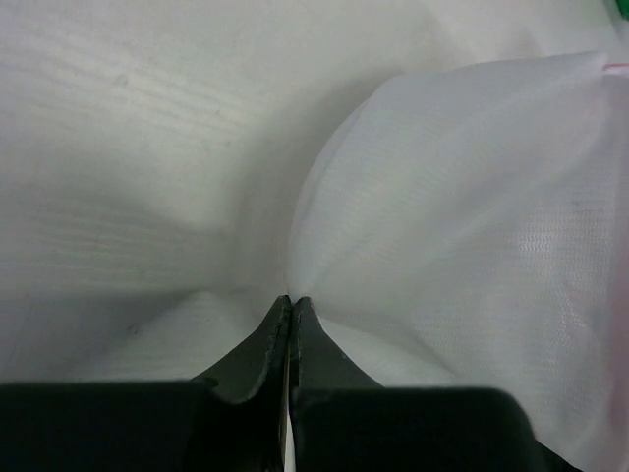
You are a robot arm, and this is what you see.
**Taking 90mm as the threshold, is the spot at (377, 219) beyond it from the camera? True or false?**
true

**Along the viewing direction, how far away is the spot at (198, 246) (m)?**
0.148

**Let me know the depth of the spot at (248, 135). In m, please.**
0.152

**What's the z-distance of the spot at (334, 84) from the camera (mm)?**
175

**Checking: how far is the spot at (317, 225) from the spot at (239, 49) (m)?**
0.074

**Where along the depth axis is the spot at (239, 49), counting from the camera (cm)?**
14.1

